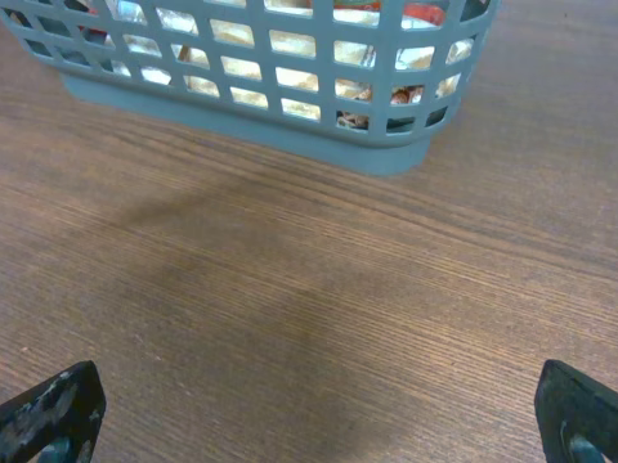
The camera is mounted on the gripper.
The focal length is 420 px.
Which direction, up or down in its own view, must the hand go to point right at the container at (85, 36)?
It's up.
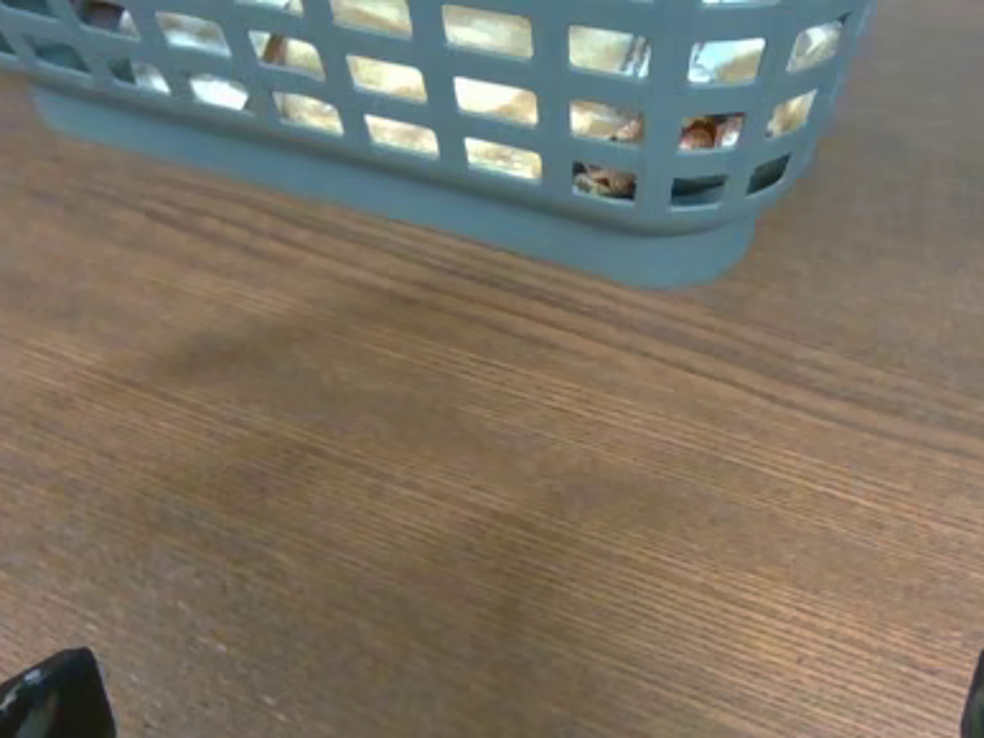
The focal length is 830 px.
Which direction, up or down in its own view, must the hand go to point right at the container at (130, 90)?
It's up.
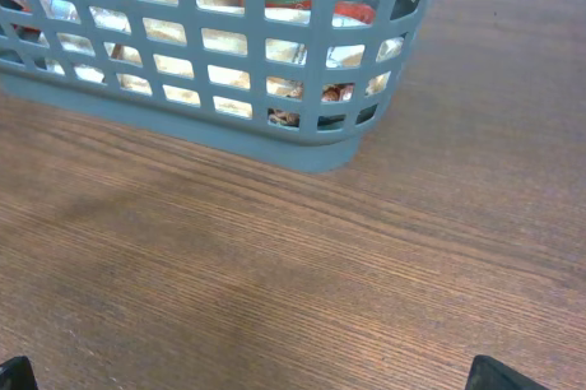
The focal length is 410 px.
Which direction, up or down in its own view, must the hand go to point right at the container at (56, 42)?
It's up.
